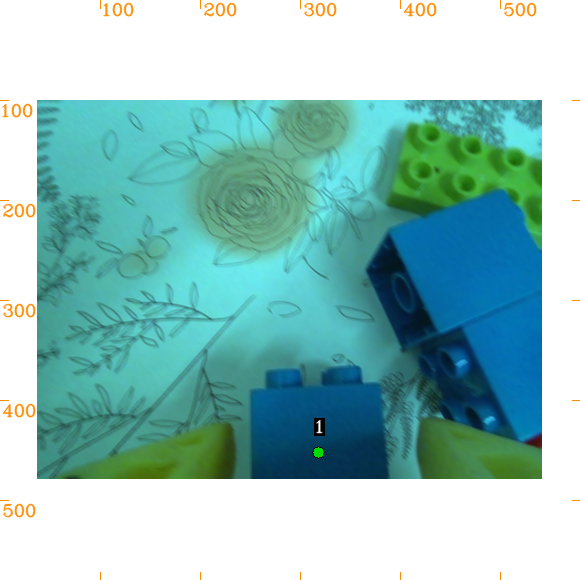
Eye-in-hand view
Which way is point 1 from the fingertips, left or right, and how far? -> 0.2 cm to the left.
